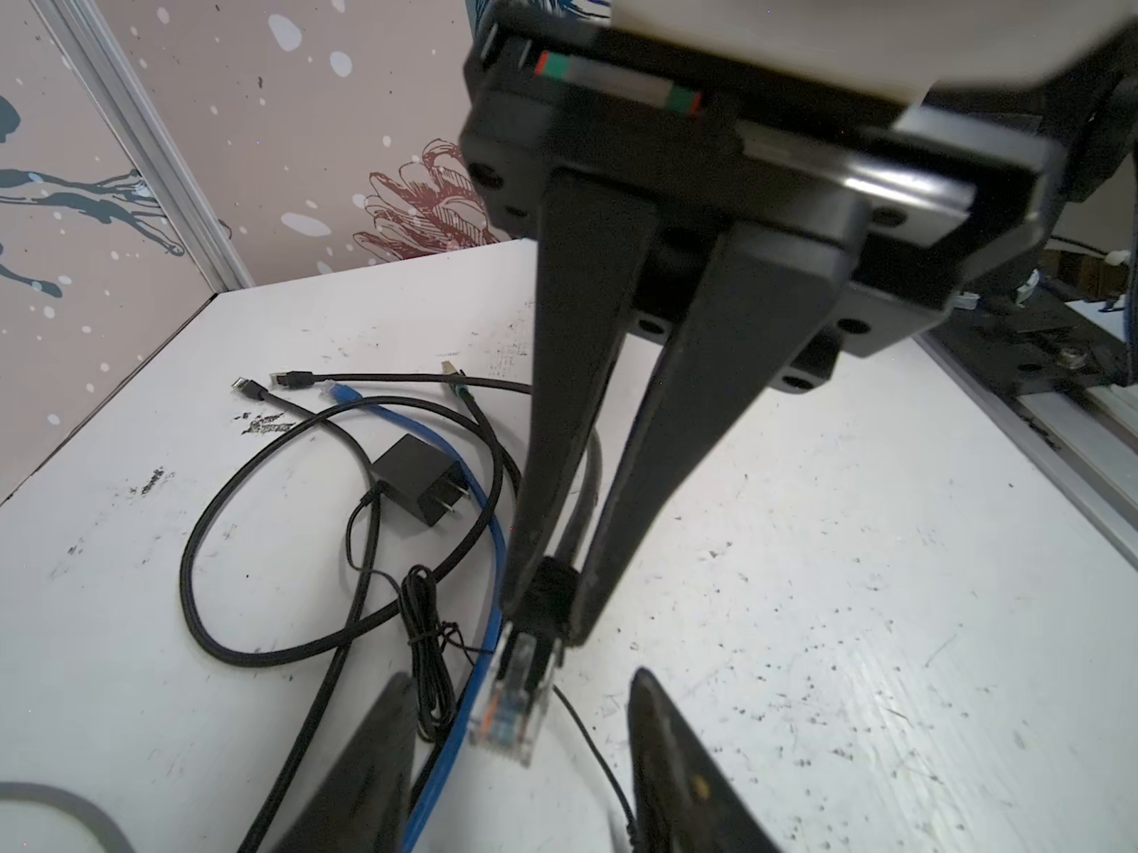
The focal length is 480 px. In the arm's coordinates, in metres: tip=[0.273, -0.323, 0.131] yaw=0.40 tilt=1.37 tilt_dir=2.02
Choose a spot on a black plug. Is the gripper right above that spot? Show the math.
Black plug: pixel (417, 472)
Going straight down, the gripper lands at: (512, 693)
Offset right in the image: about -0.081 m
Offset up in the image: about 0.167 m
Image right, in the arm's axes = (cos(yaw), sin(yaw)) = (cos(0.40), sin(0.40)) = (0.921, 0.389)
Image up, in the arm's axes = (-sin(yaw), cos(yaw)) = (-0.389, 0.921)
Move = offset right * image right + offset up * image up = -0.081 * (0.921, 0.389) + 0.167 * (-0.389, 0.921) = (-0.140, 0.122) m
Target = tip + move = (0.273, -0.323) + (-0.140, 0.122) = (0.133, -0.201) m
Length of the move = sqrt((-0.140)^2 + 0.122^2) = 0.186 m
Lined up (within 0.02 m)? 0.186 >= 0.02, so no
